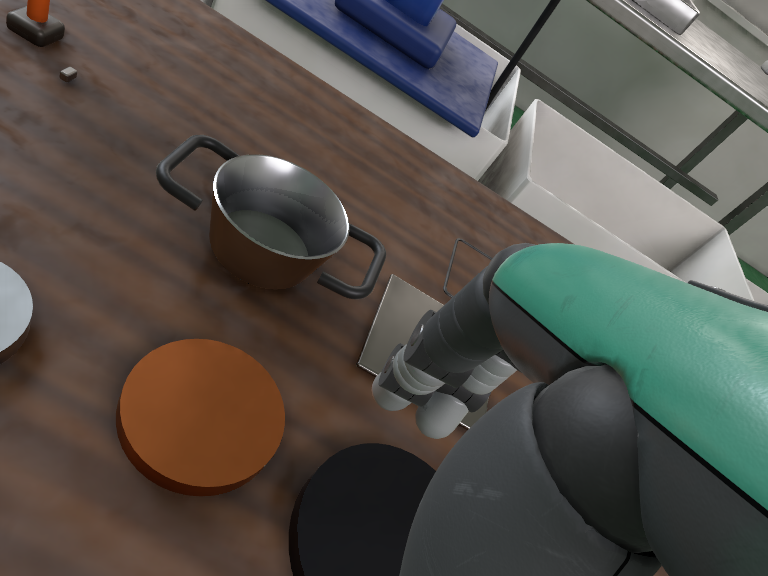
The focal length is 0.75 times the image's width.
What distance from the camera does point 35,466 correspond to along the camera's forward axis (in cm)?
30.4

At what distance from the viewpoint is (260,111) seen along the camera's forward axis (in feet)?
1.998

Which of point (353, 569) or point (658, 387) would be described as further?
point (353, 569)

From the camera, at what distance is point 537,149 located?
4.805 ft

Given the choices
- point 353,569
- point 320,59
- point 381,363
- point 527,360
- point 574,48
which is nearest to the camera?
point 527,360

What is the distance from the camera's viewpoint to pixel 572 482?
3.49 inches

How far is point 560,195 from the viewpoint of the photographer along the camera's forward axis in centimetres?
152.6

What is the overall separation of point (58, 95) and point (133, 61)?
0.100 meters

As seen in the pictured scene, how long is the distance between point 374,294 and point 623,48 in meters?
3.130

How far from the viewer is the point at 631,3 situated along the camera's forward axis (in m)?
1.787

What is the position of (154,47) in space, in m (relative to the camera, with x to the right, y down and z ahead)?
(-0.232, -0.243, 0.588)

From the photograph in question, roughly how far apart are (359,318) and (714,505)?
1.389ft

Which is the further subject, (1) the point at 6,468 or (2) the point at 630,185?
(2) the point at 630,185

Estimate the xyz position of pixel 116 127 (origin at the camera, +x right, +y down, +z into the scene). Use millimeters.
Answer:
(-226, -135, 490)

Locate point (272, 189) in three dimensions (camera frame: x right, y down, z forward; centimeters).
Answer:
(-9.5, -8.4, 49.4)

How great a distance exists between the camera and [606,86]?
3.213 meters

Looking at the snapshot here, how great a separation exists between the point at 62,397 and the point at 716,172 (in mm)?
3755

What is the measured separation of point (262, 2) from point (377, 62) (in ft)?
0.834

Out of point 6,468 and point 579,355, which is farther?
point 6,468

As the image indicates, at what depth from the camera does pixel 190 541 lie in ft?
1.044

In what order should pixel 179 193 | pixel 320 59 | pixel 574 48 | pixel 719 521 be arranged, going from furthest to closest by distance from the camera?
pixel 574 48 > pixel 320 59 > pixel 179 193 > pixel 719 521

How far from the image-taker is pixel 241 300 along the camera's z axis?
440 mm

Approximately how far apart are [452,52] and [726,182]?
2828 mm
